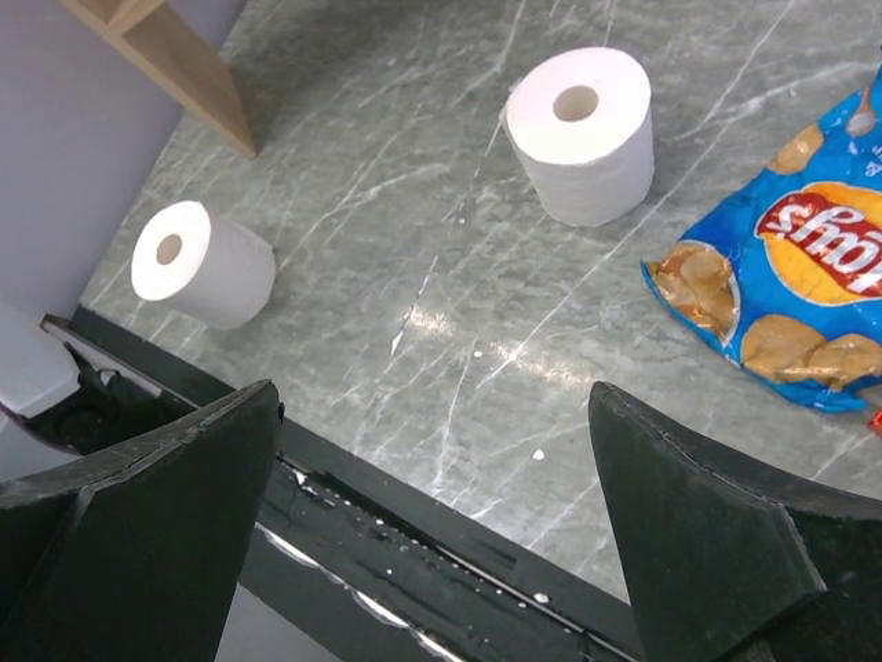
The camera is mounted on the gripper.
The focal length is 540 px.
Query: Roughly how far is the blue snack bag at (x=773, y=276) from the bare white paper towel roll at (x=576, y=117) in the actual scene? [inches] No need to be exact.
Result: Somewhere around 8 inches.
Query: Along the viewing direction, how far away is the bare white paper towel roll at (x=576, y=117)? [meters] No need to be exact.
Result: That's 0.44 meters.
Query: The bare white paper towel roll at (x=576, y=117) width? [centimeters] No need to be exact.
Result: About 10 centimeters across.
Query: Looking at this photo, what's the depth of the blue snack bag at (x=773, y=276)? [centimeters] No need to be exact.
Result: The camera is 40 centimeters from the blue snack bag at (x=773, y=276).
